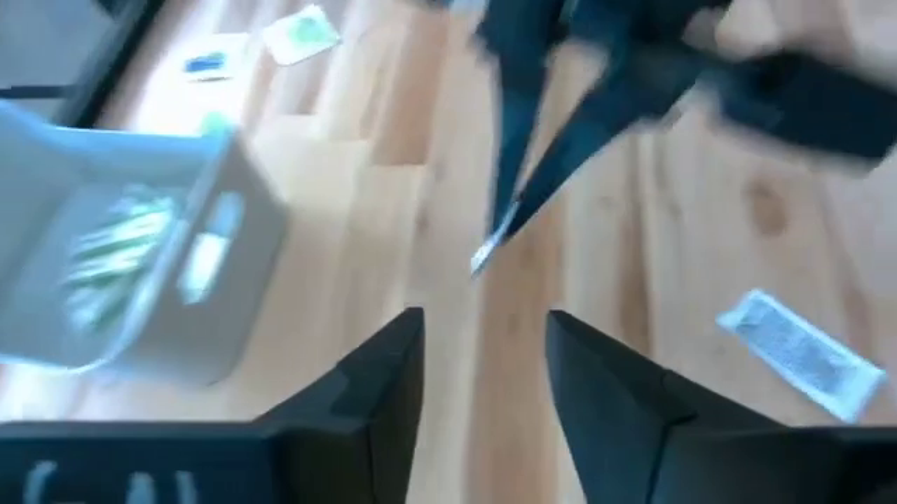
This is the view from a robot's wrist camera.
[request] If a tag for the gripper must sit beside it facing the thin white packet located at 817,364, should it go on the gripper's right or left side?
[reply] right
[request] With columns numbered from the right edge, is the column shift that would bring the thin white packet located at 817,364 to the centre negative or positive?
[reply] positive
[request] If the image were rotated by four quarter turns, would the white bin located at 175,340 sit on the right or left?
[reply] left
